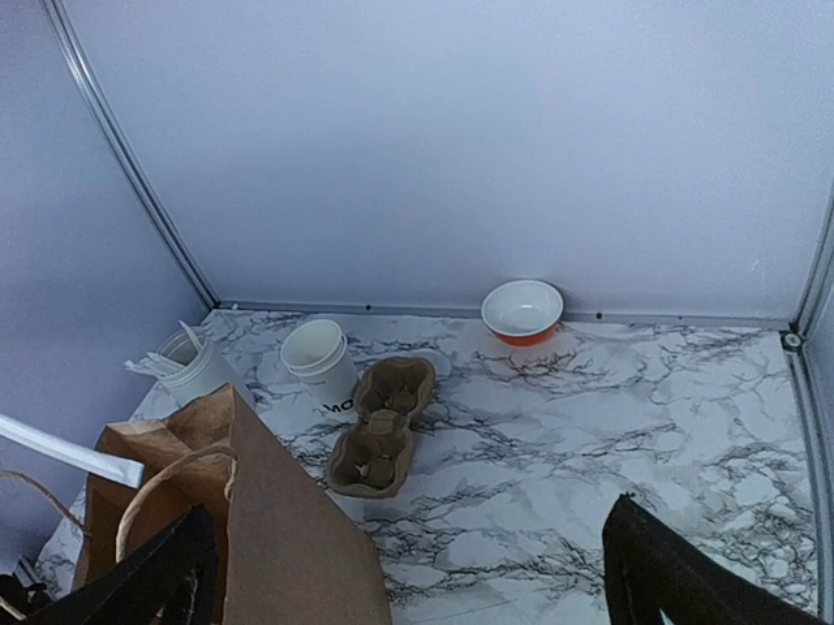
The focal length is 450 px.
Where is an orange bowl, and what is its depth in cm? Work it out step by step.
Position in the image: (523, 313)
Endpoints: (481, 313), (562, 313)
Span in the image = 562 − 481 = 81 px
Real span ≈ 11.6 cm
Depth = focal length × real span / span in the image = 450 × 11.6 / 81 = 64.4 cm
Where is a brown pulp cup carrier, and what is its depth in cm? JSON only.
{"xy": [382, 423], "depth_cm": 55.0}
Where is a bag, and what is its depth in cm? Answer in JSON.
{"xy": [261, 521], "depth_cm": 23.0}
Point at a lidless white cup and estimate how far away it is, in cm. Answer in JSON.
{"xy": [319, 365], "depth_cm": 55.1}
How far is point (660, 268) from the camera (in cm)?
56.7
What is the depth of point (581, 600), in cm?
35.9
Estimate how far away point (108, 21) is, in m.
0.574
